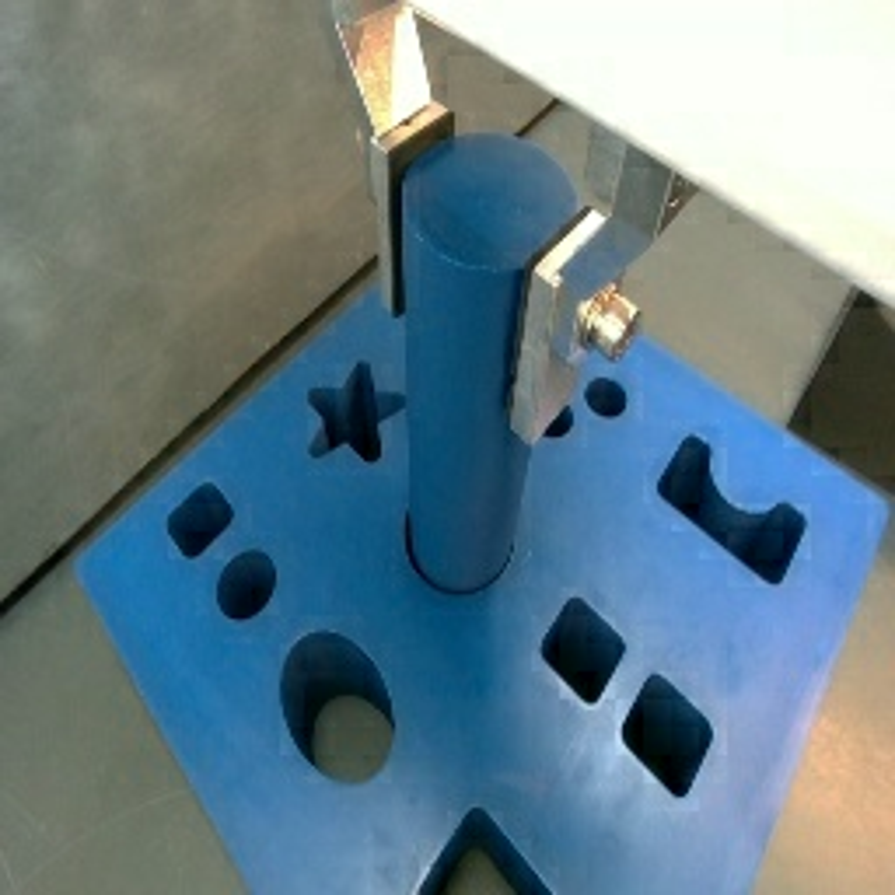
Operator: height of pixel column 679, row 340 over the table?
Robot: About 0.000 m
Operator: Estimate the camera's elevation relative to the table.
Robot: About 0.233 m
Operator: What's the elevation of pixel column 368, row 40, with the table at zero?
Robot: About 0.179 m
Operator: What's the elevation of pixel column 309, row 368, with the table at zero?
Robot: About 0.050 m
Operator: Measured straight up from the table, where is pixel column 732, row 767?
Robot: About 0.050 m
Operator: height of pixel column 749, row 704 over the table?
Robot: About 0.050 m
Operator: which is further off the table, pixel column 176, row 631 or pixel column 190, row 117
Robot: Pixel column 190, row 117
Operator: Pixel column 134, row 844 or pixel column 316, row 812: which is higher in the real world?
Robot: Pixel column 316, row 812
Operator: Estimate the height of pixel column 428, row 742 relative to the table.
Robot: About 0.050 m
